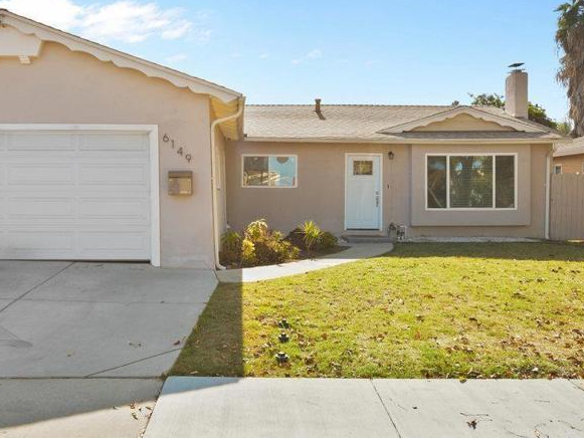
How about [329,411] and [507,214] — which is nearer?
[329,411]

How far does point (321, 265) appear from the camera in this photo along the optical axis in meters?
10.5

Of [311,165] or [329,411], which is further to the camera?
[311,165]

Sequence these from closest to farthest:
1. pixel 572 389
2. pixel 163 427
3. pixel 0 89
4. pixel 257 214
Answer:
pixel 163 427, pixel 572 389, pixel 0 89, pixel 257 214

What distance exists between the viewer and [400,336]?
19.1ft

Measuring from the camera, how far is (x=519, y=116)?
17275 mm

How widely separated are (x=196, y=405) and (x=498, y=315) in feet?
13.1

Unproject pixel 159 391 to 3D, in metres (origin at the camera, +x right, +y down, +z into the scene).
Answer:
(-1.00, 1.29, 4.31)

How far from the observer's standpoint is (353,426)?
12.5 feet

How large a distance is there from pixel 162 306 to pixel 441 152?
1033 cm

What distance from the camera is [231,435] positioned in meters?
3.58

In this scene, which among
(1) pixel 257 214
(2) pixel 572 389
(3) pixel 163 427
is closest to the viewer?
(3) pixel 163 427

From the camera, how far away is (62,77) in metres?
9.30

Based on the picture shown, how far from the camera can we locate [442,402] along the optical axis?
4.28m

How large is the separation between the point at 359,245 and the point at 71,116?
739cm

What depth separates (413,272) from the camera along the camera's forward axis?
31.4 ft

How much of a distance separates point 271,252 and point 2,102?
5.47 m

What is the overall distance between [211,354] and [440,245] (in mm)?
9659

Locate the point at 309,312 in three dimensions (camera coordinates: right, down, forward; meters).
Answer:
(0.18, 1.07, 6.69)

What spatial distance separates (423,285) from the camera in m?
8.42

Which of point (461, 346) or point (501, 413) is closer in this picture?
point (501, 413)

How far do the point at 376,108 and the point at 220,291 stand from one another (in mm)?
12185

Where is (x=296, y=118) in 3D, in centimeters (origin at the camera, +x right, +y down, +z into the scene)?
(9, -294, 1697)
